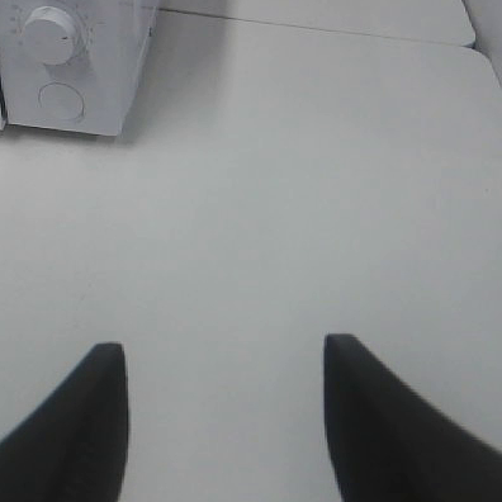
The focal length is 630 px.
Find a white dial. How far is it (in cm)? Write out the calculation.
Pixel: (50, 29)
Endpoints: (51, 6), (51, 64)
Apparent size = 64 − 6 = 58 px
Actual size ≈ 3.8 cm
Distance from the camera = focal length × actual size ÷ apparent size = 630 × 3.8 ÷ 58 = 41.3 cm
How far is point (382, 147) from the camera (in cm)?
56.0
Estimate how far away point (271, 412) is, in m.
0.380
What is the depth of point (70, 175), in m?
0.502
